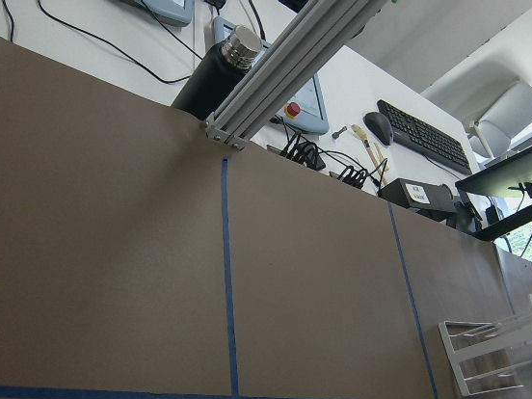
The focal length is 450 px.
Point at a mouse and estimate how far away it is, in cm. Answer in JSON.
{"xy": [375, 120], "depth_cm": 123.2}
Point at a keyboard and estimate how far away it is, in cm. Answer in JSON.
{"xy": [413, 134], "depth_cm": 136.8}
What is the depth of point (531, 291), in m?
1.166
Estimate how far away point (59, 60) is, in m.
0.699
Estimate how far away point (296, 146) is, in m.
0.892
